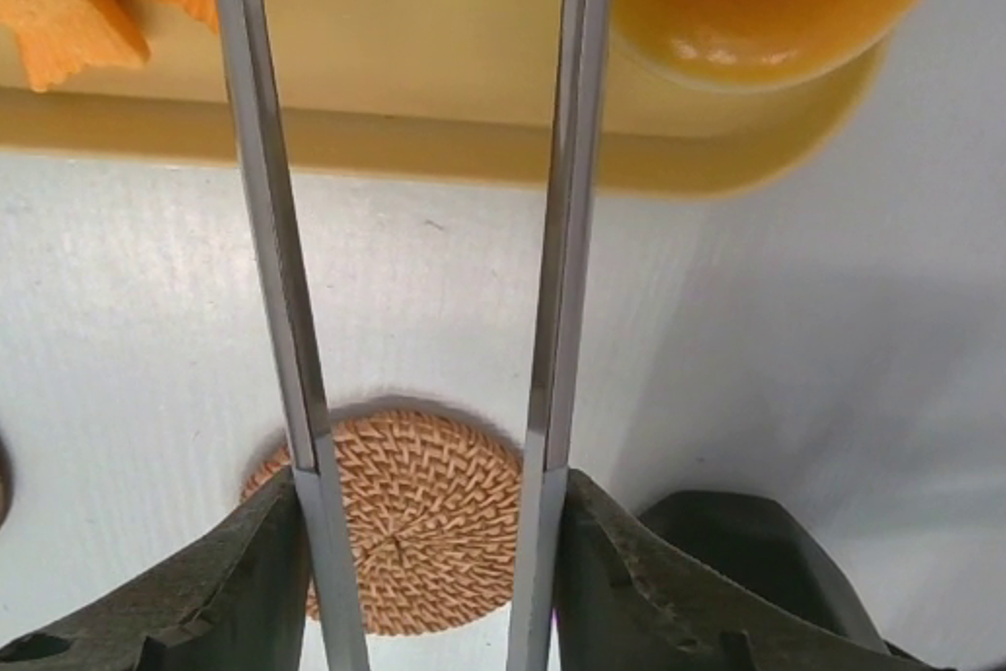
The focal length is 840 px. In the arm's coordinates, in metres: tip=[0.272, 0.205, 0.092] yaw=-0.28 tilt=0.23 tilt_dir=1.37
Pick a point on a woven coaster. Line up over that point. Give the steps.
Woven coaster: at (432, 477)
Where the gripper would land: (441, 257)
Gap right in the picture ~ -0.003 m
Gap up in the picture ~ -0.070 m
Picture right, in the arm's axes = (cos(yaw), sin(yaw)) = (cos(-0.28), sin(-0.28)) = (0.961, -0.276)
Picture up, in the arm's axes = (-sin(yaw), cos(yaw)) = (0.276, 0.961)
Move = gap right * picture right + gap up * picture up = -0.003 * (0.961, -0.276) + (-0.070) * (0.276, 0.961) = (-0.022, -0.066) m
Target = tip + move = (0.272, 0.205) + (-0.022, -0.066) = (0.250, 0.139) m
Length of the move = sqrt((-0.022)**2 + (-0.066)**2) = 0.070 m
Lined up before the move (within 0.02 m)? 0.070 >= 0.02, so no
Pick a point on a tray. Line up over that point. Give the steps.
Tray: at (415, 10)
Where the gripper would land: (441, 257)
Gap right in the picture ~ -0.006 m
Gap up in the picture ~ 0.060 m
Picture right, in the arm's axes = (cos(yaw), sin(yaw)) = (cos(-0.28), sin(-0.28)) = (0.961, -0.276)
Picture up, in the arm's axes = (-sin(yaw), cos(yaw)) = (0.276, 0.961)
Move = gap right * picture right + gap up * picture up = -0.006 * (0.961, -0.276) + 0.060 * (0.276, 0.961) = (0.011, 0.059) m
Target = tip + move = (0.272, 0.205) + (0.011, 0.059) = (0.283, 0.264) m
Length of the move = sqrt(0.011**2 + 0.059**2) = 0.060 m
Lined up before the move (within 0.02 m)? 0.060 >= 0.02, so no
